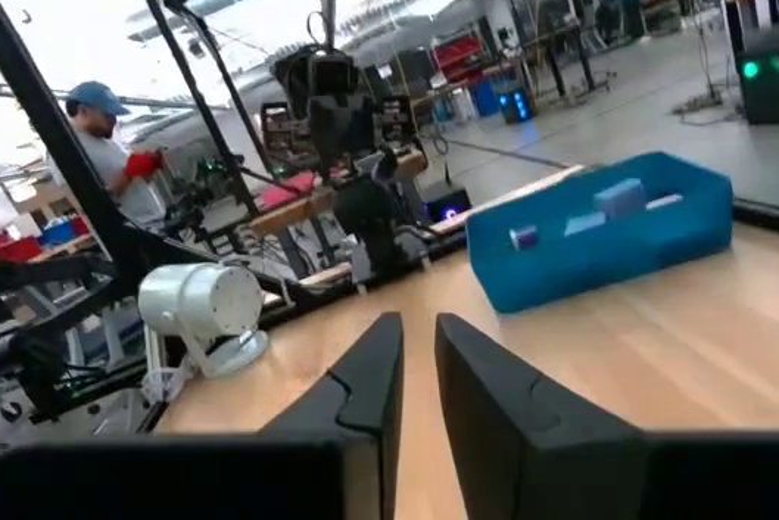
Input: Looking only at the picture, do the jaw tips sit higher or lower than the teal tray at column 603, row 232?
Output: lower
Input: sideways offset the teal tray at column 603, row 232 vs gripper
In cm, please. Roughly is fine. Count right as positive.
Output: 20
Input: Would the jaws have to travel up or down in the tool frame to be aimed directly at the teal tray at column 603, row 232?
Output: down
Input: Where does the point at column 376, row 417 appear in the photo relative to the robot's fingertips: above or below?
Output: below
